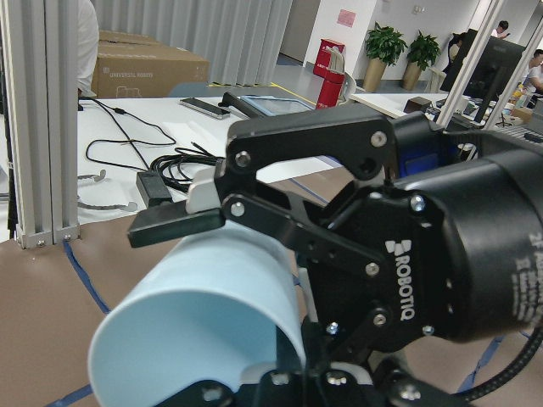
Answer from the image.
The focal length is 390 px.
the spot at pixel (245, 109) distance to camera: 136.9 cm
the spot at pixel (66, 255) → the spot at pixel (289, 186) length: 45.1 cm
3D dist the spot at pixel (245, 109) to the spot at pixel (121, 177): 64.2 cm
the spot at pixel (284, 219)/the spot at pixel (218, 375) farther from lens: the spot at pixel (218, 375)
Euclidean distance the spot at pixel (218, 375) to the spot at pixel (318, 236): 7.6 cm
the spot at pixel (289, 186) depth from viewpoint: 81.9 cm
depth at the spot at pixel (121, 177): 83.3 cm
